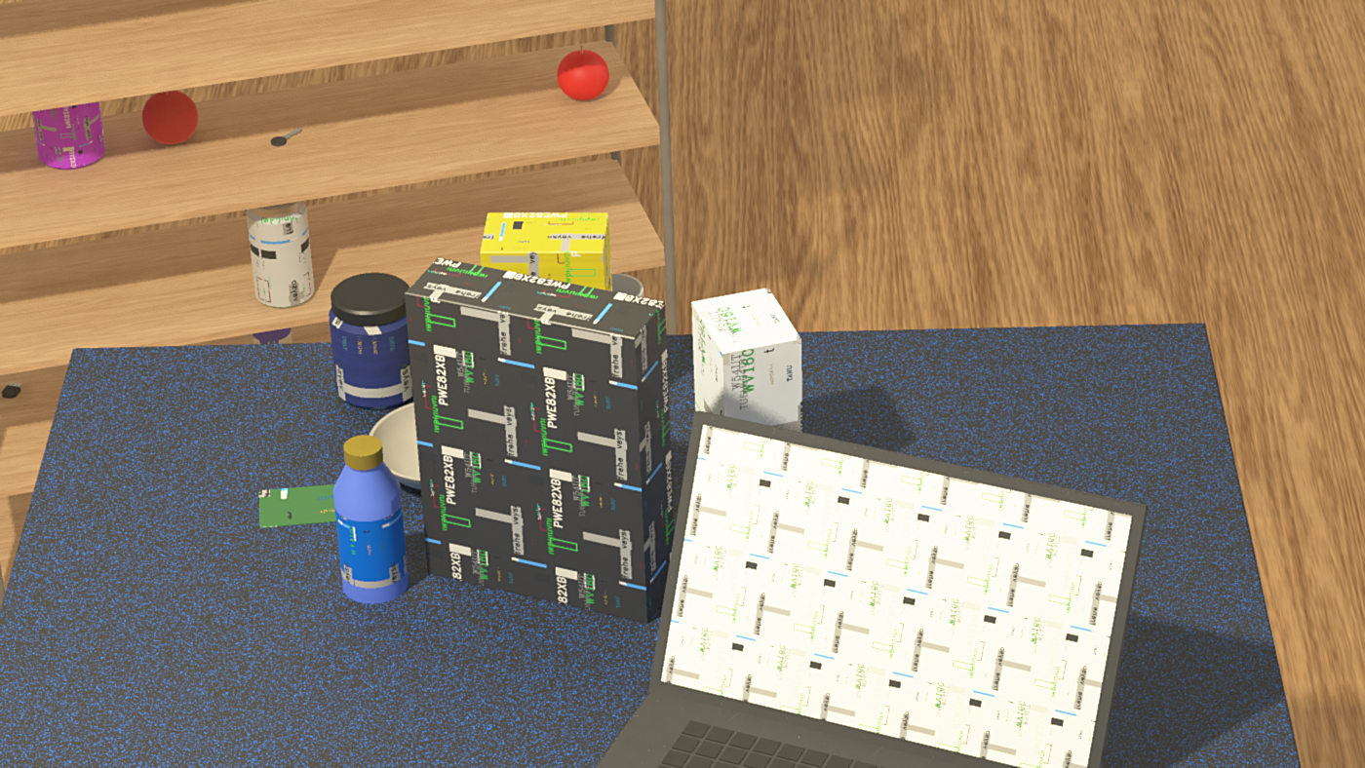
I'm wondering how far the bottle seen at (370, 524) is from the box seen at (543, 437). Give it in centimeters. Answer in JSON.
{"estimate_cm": 16}
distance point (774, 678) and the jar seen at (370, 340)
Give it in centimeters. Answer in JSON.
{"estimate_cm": 55}
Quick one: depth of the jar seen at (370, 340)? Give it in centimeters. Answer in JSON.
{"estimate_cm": 309}
